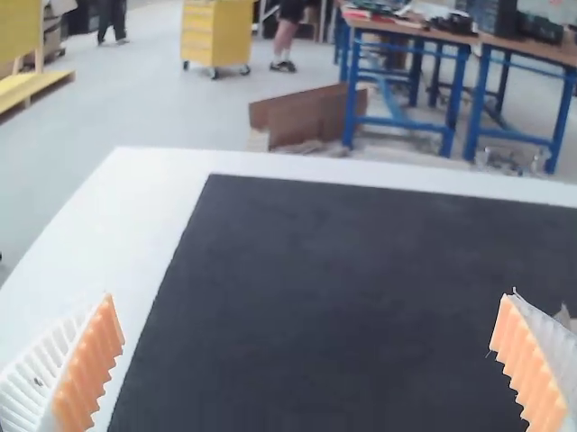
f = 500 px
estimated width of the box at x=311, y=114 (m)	0.31
